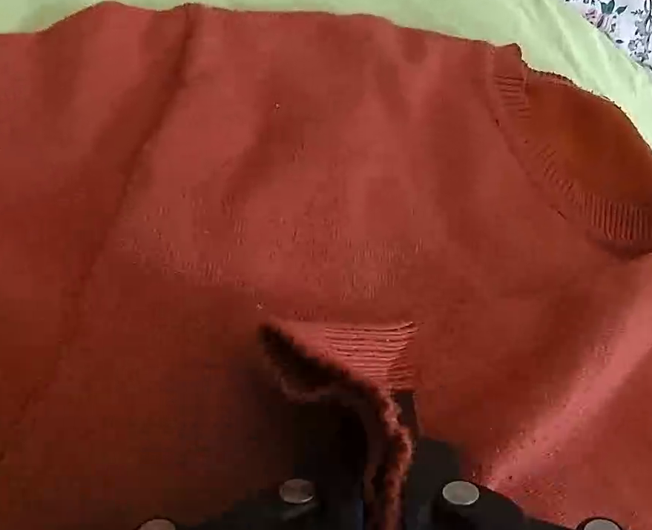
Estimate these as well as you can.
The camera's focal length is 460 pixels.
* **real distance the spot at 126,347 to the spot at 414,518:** 9 centimeters
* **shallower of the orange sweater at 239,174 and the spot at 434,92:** the orange sweater at 239,174
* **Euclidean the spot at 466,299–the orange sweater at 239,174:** 9 centimeters
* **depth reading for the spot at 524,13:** 27 centimeters
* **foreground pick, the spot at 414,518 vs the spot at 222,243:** the spot at 414,518
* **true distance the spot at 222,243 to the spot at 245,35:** 9 centimeters
